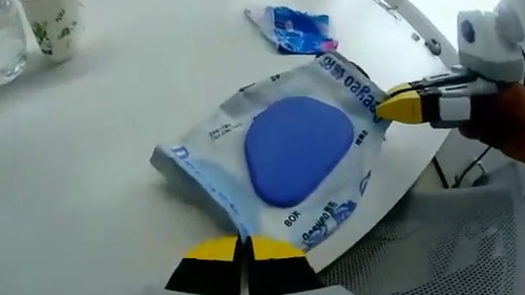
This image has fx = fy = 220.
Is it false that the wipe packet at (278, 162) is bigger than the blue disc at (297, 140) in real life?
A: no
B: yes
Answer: A
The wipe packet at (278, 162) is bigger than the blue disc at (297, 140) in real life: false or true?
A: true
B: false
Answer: A
